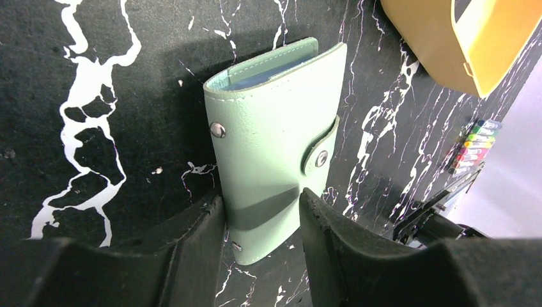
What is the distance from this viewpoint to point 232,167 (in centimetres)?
11.3

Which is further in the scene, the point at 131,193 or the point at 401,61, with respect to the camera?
the point at 401,61

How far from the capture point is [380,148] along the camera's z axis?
9.99 inches

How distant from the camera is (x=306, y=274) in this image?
0.942ft

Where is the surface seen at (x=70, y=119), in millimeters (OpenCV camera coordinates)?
(-64, -12, 90)

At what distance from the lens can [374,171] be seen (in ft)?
0.887

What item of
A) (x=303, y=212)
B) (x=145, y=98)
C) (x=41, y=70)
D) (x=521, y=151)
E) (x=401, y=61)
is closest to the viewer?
(x=41, y=70)

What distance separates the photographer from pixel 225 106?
0.095 meters

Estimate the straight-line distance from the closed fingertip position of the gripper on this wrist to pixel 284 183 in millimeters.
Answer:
24

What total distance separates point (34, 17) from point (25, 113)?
0.028 m

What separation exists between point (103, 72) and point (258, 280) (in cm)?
19.5

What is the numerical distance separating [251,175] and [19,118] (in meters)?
0.078

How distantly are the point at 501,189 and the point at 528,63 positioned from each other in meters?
0.301

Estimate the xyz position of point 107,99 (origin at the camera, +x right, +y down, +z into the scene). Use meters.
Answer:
(-0.055, -0.019, 0.094)

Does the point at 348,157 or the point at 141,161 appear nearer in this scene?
the point at 141,161

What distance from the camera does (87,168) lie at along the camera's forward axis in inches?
3.97

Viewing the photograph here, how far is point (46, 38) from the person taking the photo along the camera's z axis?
0.077m

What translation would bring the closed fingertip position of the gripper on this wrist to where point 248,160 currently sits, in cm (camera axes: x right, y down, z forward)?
(-0.5, -1.6, -3.9)

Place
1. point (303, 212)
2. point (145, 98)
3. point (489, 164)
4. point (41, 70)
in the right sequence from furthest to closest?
point (489, 164)
point (303, 212)
point (145, 98)
point (41, 70)

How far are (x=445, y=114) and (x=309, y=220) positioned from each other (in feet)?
0.973

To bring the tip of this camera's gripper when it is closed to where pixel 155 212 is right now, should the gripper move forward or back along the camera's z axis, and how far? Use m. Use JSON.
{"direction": "back", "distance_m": 0.020}

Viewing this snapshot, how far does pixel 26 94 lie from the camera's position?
0.080 m

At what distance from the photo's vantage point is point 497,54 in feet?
0.775

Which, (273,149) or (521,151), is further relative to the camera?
(521,151)

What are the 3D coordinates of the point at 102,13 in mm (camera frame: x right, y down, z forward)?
(-49, -43, 82)

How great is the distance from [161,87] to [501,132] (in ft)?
2.439

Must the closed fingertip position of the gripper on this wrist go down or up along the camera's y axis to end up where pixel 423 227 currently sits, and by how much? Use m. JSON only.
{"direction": "down", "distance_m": 0.107}
